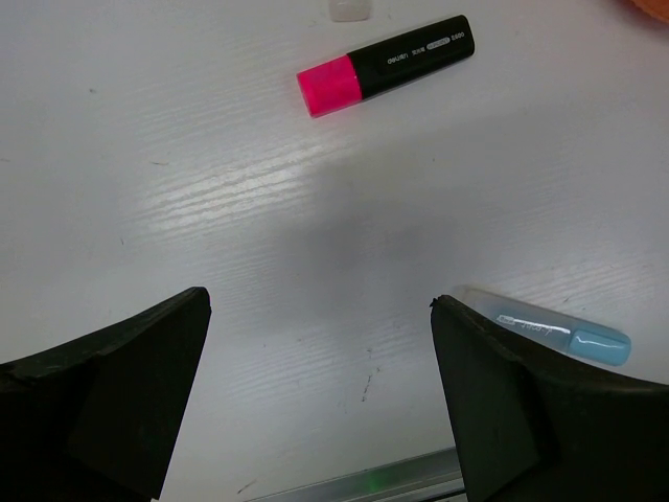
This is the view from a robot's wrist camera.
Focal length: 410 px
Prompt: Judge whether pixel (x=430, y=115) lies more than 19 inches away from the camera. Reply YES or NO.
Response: NO

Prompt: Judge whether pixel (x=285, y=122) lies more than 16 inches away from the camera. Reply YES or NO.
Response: NO

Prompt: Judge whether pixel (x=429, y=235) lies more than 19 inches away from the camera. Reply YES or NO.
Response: NO

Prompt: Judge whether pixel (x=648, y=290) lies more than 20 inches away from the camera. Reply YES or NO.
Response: NO

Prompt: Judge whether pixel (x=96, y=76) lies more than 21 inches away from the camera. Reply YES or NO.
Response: NO

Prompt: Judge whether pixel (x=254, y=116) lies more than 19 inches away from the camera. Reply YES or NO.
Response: NO

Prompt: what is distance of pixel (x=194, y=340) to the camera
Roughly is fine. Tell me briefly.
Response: About 5 inches from the camera.

